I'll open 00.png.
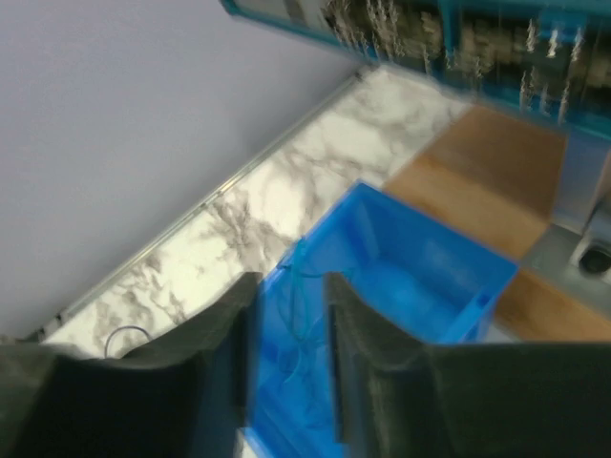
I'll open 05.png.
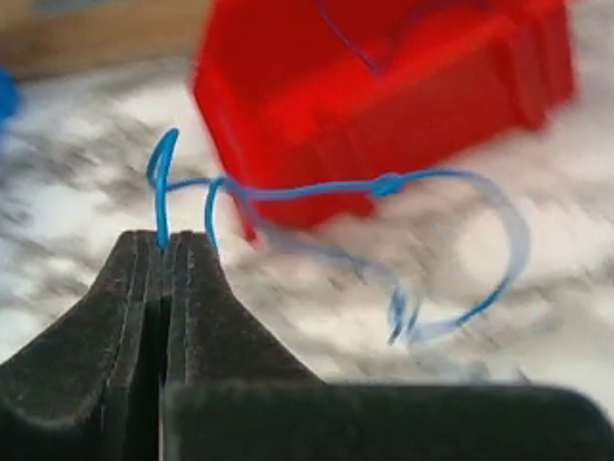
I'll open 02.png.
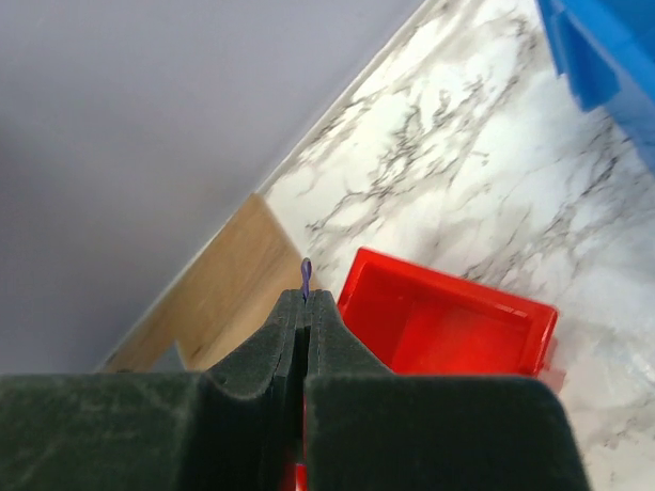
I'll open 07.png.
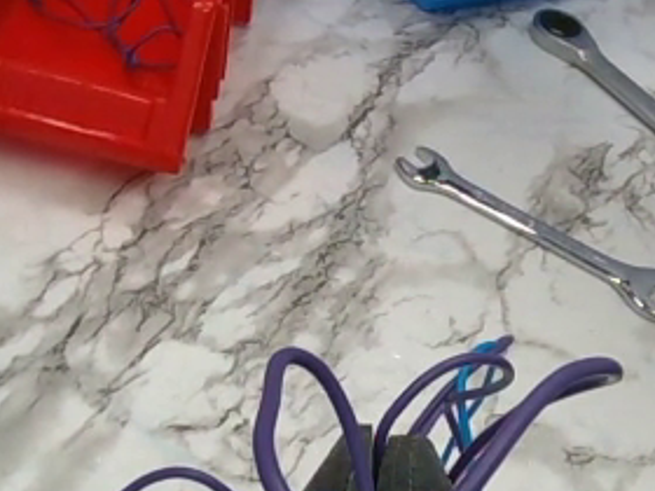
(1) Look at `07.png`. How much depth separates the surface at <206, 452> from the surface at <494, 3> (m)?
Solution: 0.234
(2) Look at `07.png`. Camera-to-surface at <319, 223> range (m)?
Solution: 0.411
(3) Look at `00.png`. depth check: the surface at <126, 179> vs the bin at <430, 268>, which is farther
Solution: surface at <126, 179>
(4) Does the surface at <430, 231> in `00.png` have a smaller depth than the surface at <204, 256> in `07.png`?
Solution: Yes
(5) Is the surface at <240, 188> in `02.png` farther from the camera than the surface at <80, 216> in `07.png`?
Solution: Yes
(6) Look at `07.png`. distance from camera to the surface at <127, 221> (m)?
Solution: 0.393
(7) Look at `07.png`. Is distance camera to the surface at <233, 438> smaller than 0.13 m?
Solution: No
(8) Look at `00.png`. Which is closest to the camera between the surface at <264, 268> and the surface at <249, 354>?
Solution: surface at <249, 354>
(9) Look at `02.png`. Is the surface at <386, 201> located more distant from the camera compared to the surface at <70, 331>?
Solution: No
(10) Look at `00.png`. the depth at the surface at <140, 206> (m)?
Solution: 0.554
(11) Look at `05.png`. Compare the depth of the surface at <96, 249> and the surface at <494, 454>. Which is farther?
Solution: surface at <96, 249>
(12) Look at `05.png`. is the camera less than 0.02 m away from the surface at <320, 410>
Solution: No
